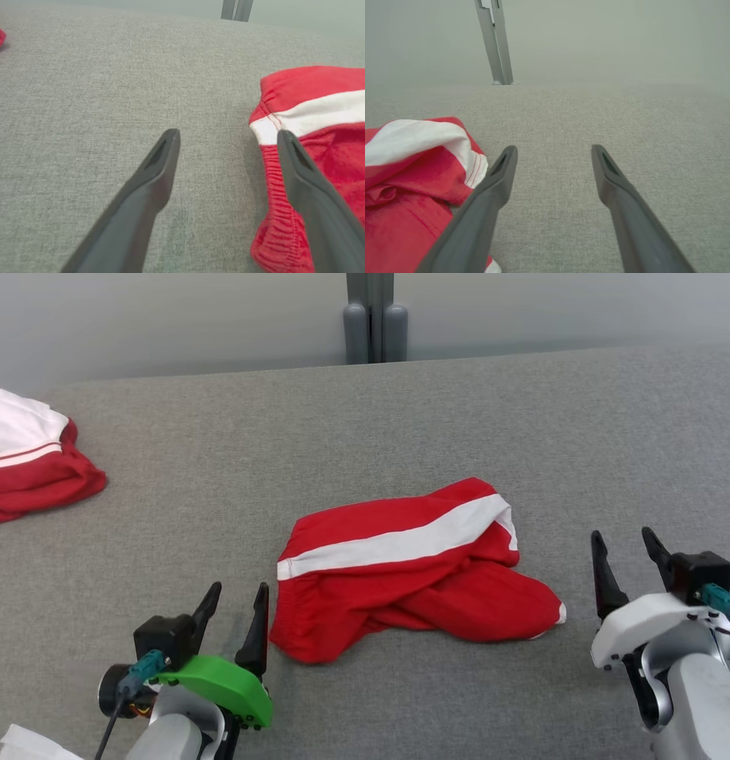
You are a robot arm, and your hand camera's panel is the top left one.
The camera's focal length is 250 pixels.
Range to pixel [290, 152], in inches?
3.5 inches
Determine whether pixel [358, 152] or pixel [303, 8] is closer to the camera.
pixel [358, 152]
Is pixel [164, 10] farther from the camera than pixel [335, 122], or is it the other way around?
pixel [164, 10]
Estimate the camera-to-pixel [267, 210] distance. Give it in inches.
6.0 inches
